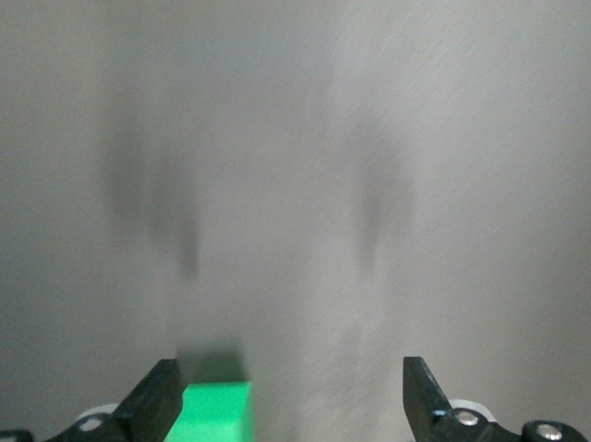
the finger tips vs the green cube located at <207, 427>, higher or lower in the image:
Higher
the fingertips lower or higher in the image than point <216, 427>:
Higher
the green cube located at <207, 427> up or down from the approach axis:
Down
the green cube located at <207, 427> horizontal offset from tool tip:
Left by 40 millimetres
